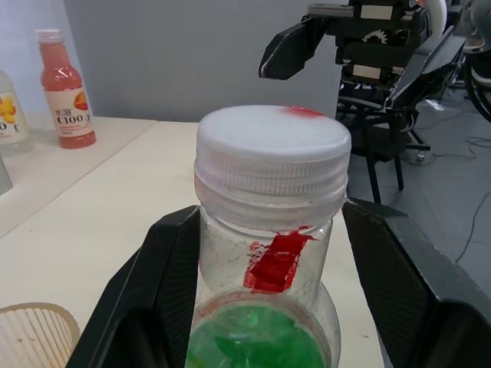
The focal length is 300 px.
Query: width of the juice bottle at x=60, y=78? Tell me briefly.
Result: Probably around 61 millimeters.
